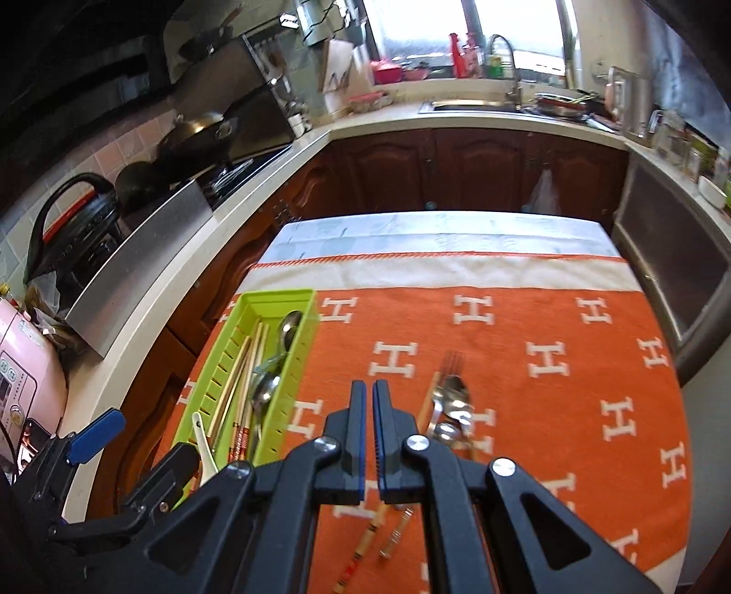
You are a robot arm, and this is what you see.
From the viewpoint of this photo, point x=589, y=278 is 12.2in away.
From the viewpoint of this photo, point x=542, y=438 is 8.1in away.
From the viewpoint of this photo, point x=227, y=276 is 19.6in away.
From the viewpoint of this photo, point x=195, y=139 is 19.3in away.
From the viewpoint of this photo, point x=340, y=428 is 3.5in away.
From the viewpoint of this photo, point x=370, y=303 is 14.3in away.
